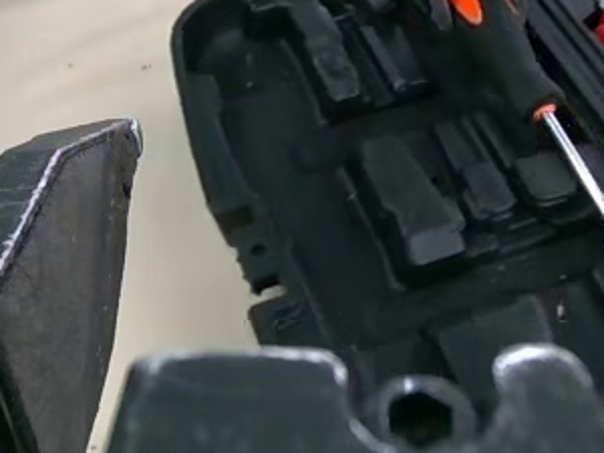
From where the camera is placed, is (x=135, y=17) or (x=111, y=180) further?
(x=135, y=17)

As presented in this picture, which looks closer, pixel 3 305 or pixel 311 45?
pixel 3 305

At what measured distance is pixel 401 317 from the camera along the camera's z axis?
0.832 ft

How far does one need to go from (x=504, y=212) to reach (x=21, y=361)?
219mm

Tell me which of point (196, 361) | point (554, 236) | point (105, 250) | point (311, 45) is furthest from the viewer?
point (311, 45)

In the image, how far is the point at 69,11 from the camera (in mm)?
352

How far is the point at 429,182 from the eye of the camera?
10.68 inches

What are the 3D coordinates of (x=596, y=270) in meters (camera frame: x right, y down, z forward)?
(0.095, 0.014, 0.257)

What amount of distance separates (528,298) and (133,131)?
170 millimetres

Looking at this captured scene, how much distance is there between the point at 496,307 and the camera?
0.25 m

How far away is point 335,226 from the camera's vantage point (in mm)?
276

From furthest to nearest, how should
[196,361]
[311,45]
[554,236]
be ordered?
[311,45] > [554,236] > [196,361]

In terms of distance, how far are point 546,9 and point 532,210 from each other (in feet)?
0.30

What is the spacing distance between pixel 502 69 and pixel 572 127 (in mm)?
34

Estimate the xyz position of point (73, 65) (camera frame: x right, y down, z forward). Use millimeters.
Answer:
(-95, -68, 334)

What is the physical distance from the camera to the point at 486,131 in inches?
11.24

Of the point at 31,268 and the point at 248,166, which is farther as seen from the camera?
the point at 248,166

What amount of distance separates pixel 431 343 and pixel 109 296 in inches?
6.57

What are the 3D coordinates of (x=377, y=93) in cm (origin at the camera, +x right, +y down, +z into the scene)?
(2.9, -5.1, 30.2)

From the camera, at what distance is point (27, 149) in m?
0.08

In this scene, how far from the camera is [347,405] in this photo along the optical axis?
1.91 inches

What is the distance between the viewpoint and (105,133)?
0.307 ft

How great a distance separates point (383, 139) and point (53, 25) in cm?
16.5
